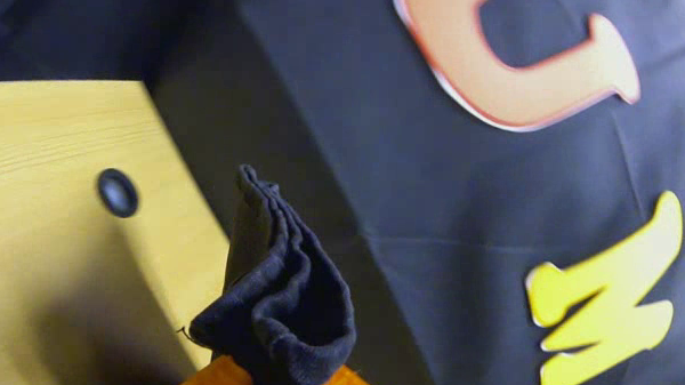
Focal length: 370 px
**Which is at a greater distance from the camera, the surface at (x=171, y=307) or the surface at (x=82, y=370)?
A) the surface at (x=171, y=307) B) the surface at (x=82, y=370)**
A

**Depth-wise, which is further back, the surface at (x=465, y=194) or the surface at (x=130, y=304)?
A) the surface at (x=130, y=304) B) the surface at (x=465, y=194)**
B

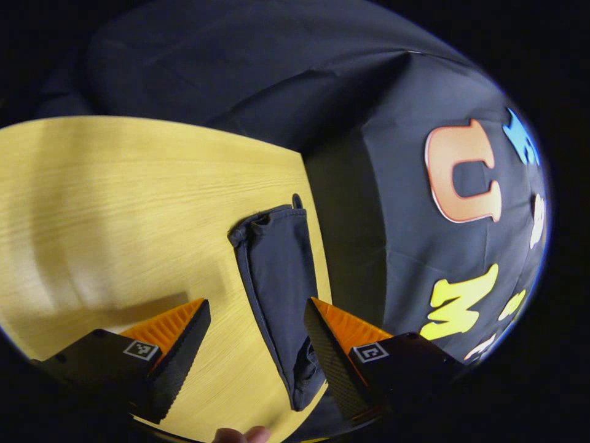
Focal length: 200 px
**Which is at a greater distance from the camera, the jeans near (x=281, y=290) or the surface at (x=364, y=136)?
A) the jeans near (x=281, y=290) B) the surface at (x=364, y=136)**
B

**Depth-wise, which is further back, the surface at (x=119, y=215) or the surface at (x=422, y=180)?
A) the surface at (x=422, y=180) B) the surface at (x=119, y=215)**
A

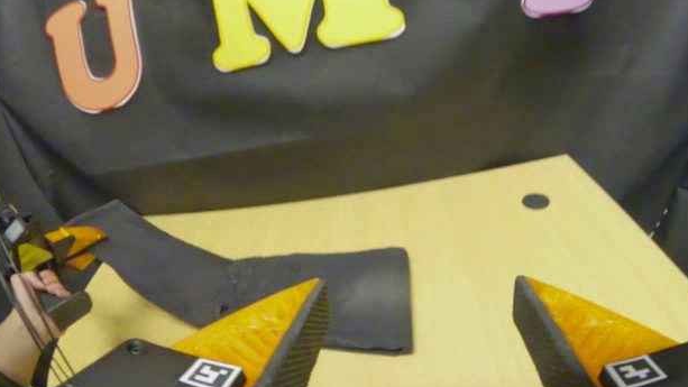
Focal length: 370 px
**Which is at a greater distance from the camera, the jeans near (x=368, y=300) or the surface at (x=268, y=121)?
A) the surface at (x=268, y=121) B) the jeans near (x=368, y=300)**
A

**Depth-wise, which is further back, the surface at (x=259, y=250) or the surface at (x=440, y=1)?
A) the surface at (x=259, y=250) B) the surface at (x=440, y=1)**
A

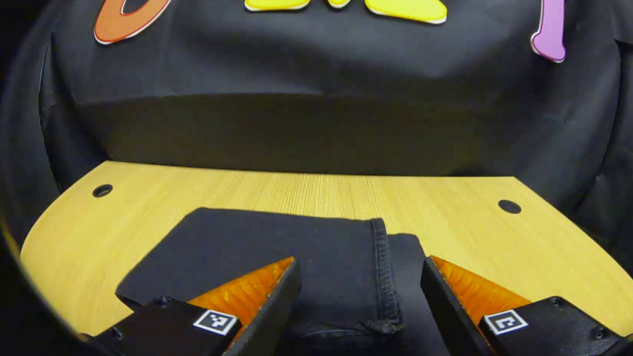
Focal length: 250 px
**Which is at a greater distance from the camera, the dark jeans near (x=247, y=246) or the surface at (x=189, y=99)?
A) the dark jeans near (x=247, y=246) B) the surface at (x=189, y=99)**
B

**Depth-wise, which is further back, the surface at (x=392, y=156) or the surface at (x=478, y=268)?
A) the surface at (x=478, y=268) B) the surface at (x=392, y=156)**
B

